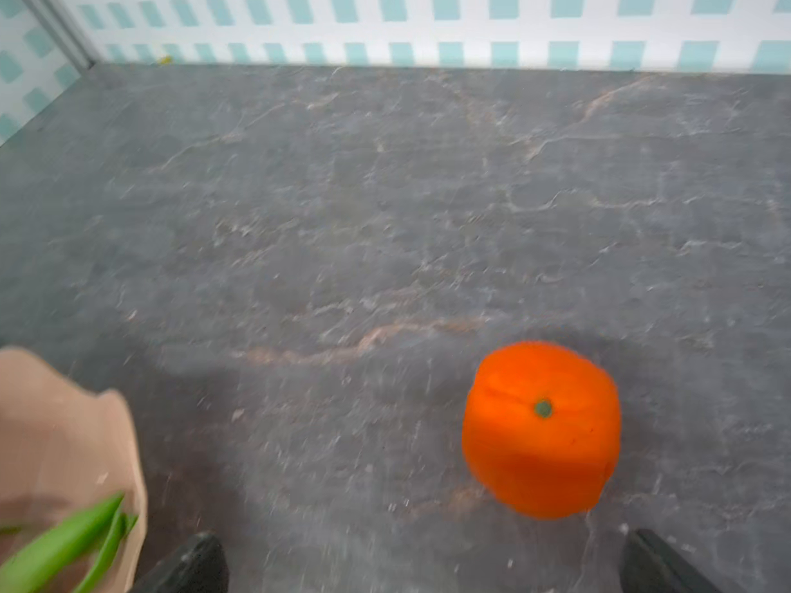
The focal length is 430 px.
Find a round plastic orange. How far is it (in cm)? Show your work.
Position in the image: (543, 415)
Edges: (512, 507), (571, 351)
Size in pixels = √((571 − 512)² + (507 − 351)²) = 167 px
Real size ≈ 6.9 cm
Distance = focal length × real size ÷ size in pixels = 430 × 6.9 ÷ 167 = 17.8 cm
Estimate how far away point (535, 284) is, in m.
0.29
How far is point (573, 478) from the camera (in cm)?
17.3
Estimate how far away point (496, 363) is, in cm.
19.7
